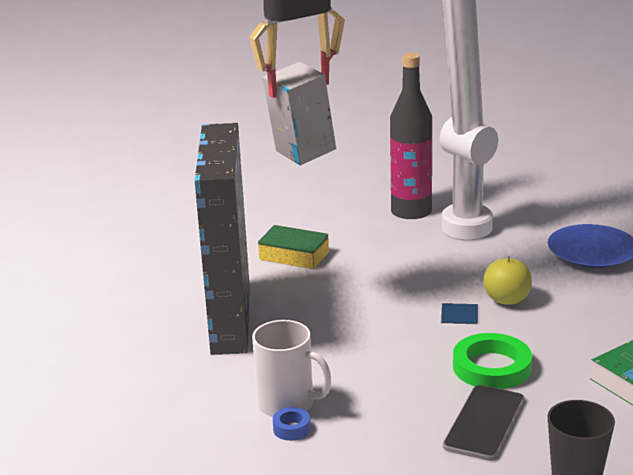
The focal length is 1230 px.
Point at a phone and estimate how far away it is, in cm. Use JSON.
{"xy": [483, 423], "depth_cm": 168.4}
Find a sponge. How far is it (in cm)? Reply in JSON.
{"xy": [293, 246], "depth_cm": 209.9}
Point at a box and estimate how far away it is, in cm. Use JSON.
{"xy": [223, 237], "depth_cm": 178.3}
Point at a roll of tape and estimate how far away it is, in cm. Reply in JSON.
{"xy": [492, 374], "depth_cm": 175.8}
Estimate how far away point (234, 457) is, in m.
1.651
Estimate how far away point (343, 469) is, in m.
1.620
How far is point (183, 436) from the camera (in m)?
1.696
